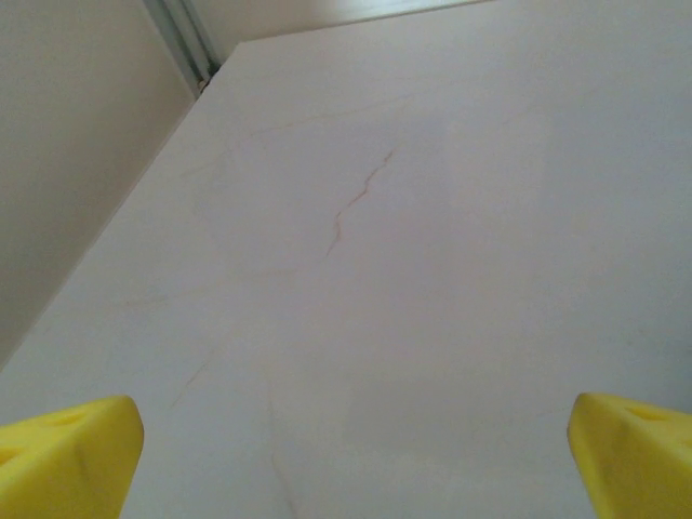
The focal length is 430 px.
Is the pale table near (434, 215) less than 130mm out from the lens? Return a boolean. false
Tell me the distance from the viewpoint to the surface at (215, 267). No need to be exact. 256mm
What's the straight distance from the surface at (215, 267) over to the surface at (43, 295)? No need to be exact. 171mm
